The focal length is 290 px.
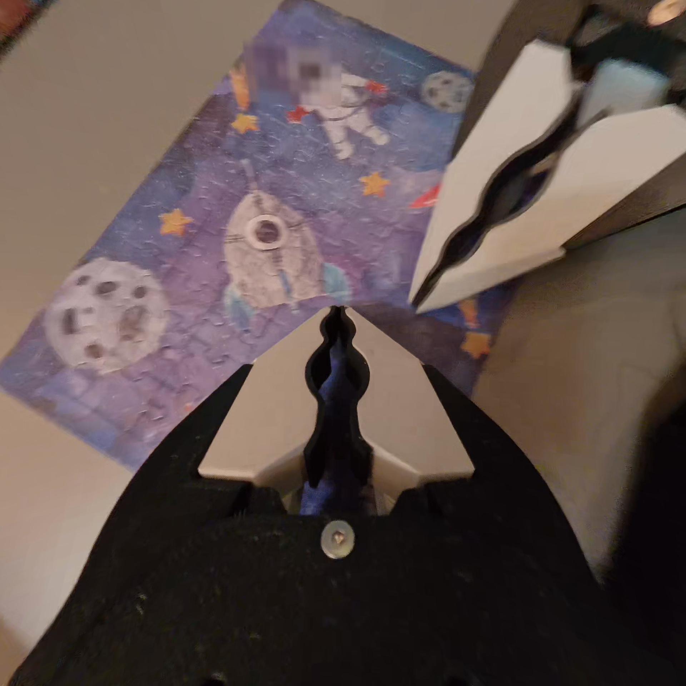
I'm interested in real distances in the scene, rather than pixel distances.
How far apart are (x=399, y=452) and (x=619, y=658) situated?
1.67 inches

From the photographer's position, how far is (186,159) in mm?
170

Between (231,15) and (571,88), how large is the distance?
223mm

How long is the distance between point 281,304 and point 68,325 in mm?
111

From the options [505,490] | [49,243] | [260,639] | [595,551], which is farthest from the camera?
[49,243]

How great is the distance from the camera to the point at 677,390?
0.150 metres

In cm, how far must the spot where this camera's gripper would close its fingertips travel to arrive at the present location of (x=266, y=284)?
4.5

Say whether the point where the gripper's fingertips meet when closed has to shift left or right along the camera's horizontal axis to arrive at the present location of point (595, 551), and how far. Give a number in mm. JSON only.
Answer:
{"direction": "right", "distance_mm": 118}

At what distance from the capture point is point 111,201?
16.4cm

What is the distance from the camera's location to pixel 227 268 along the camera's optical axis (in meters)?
0.158

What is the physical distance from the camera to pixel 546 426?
0.145m

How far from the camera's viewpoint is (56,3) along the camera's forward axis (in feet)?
0.624

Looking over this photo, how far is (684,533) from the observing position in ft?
0.425

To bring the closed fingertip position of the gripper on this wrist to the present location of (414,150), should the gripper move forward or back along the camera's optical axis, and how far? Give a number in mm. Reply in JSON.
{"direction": "forward", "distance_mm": 22}

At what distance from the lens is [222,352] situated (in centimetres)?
14.9

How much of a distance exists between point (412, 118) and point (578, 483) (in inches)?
8.80

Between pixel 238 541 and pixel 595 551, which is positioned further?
pixel 595 551

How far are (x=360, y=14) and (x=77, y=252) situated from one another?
23.6 cm

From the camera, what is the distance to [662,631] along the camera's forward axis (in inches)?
4.83

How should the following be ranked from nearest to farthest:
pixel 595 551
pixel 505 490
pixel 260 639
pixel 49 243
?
pixel 260 639, pixel 505 490, pixel 595 551, pixel 49 243

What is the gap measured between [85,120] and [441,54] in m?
0.228

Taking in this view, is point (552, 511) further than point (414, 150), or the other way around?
point (414, 150)

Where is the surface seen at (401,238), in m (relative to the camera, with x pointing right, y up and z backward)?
(0.033, 0.059, -0.163)

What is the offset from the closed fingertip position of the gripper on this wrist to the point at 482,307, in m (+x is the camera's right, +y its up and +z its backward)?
(0.076, 0.005, -0.004)

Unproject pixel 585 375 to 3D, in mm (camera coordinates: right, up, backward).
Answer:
(127, -17, -150)

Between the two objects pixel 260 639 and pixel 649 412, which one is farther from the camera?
pixel 649 412

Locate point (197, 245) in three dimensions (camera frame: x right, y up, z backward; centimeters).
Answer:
(-8.1, 5.4, -16.0)
